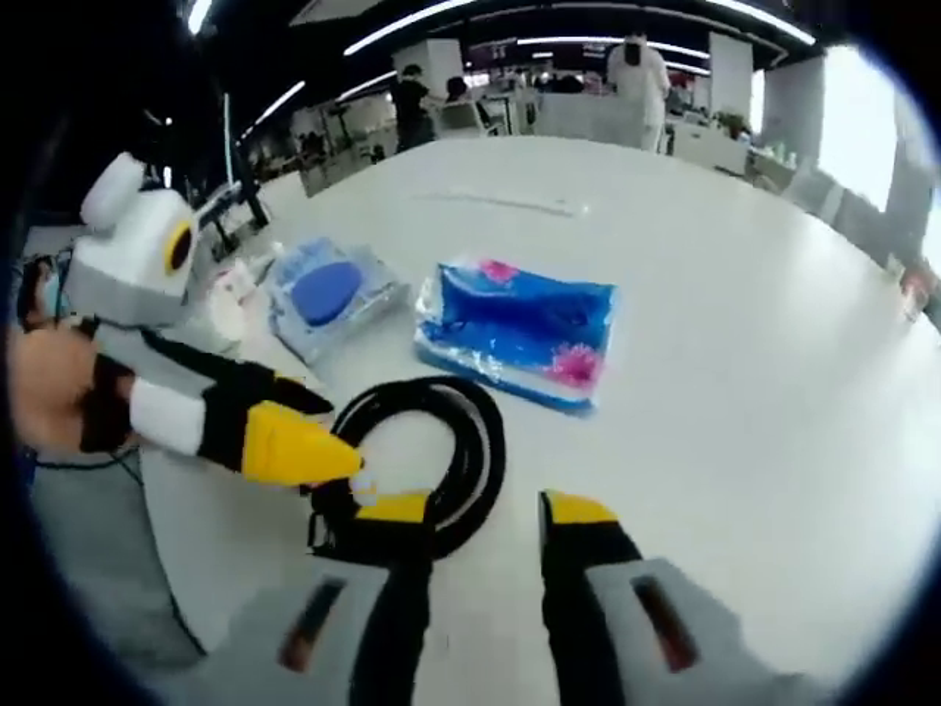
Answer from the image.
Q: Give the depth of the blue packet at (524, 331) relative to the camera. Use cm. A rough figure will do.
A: 21
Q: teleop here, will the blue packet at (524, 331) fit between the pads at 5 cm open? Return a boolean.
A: False
